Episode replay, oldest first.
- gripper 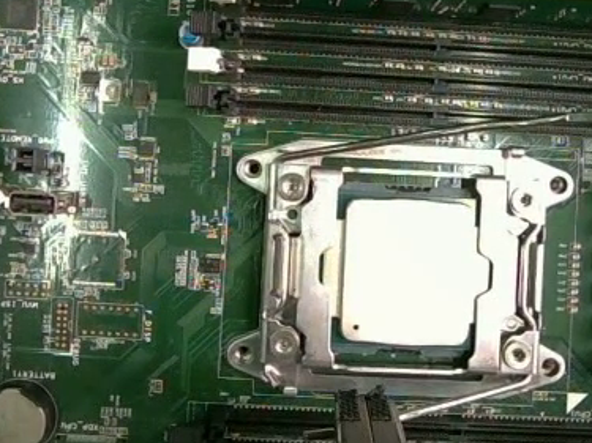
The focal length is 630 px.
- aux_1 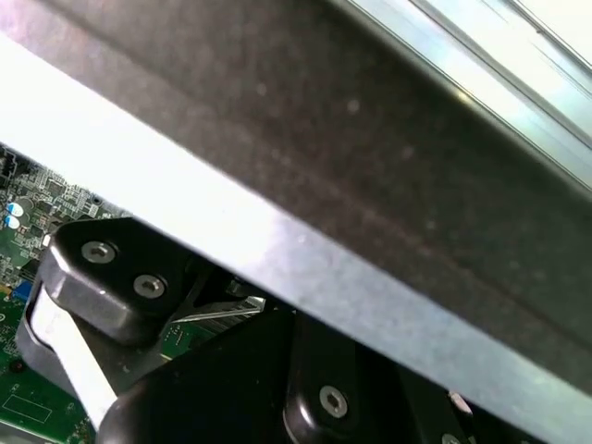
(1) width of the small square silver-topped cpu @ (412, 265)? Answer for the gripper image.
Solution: 1.7 inches
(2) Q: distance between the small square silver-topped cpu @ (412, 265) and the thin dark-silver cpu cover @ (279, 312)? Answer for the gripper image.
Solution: 1.6 inches
